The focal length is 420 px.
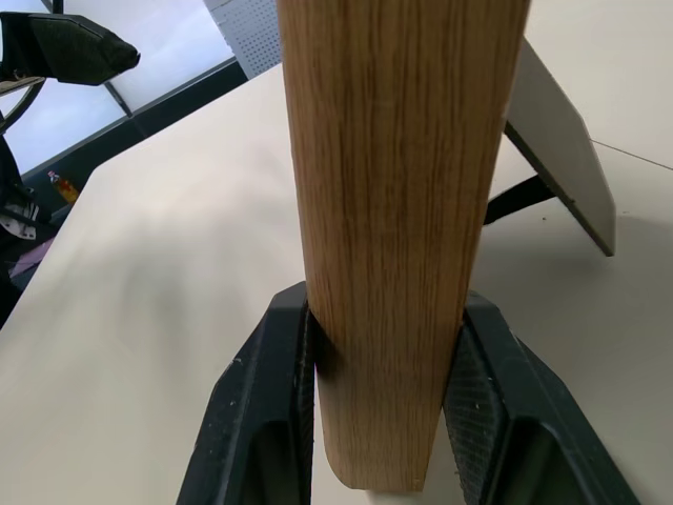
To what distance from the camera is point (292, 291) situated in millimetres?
83

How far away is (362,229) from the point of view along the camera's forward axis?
0.206 ft

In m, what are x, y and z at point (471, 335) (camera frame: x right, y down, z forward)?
(0.024, 0.014, 0.070)

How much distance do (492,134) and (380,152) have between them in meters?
0.016

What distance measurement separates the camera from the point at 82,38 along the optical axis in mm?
164

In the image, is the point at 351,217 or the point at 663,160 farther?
the point at 663,160

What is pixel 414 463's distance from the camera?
101mm

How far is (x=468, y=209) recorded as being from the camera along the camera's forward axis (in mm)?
61

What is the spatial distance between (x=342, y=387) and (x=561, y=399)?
0.129 feet

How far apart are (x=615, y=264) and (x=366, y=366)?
12.0 cm

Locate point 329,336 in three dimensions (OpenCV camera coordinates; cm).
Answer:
(0.0, 1.5, 7.5)

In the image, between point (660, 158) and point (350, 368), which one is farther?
point (660, 158)

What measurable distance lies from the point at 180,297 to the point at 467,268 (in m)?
0.233

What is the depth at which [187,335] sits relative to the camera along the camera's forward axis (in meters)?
0.233

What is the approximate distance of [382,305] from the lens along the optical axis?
0.227 ft

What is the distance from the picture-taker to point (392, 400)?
8.4 centimetres

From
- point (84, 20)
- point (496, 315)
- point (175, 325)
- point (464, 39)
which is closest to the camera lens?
point (464, 39)
